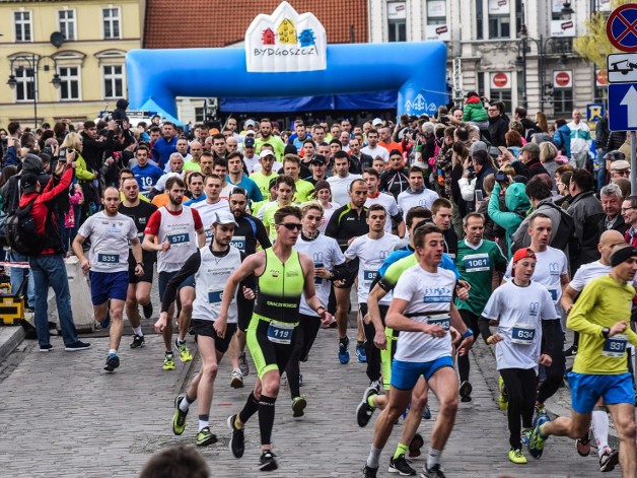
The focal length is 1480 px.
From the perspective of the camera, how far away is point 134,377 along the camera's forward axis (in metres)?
14.5

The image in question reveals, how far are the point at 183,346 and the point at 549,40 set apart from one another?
54.1m

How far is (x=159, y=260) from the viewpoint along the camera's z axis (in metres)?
15.4

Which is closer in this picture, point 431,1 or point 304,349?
point 304,349

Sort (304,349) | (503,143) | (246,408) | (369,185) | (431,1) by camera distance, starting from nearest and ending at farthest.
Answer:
(246,408), (304,349), (369,185), (503,143), (431,1)

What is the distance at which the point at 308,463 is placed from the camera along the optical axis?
417 inches

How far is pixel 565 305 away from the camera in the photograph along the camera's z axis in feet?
34.3

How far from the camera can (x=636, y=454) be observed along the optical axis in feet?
30.1

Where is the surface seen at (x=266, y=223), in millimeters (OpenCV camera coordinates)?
(-585, -170, 16515)

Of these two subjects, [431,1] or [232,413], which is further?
[431,1]

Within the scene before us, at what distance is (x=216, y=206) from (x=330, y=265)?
2430 millimetres

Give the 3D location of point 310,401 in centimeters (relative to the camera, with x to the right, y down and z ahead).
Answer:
(-7, 143, 1304)

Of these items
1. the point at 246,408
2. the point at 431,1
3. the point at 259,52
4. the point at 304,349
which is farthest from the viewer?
the point at 431,1

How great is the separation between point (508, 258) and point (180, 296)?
340 cm

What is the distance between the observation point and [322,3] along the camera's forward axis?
72.3 m

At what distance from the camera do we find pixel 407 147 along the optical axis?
26970 mm

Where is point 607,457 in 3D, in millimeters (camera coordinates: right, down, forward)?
(1971, 1489, 10079)

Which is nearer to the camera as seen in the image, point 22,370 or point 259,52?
point 22,370

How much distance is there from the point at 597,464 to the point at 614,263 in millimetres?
1711

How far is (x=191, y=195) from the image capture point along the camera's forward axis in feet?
60.2

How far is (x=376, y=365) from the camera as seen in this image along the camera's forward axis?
12.8m

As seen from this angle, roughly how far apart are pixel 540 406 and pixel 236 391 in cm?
325

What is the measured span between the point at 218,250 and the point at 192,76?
27.7 metres
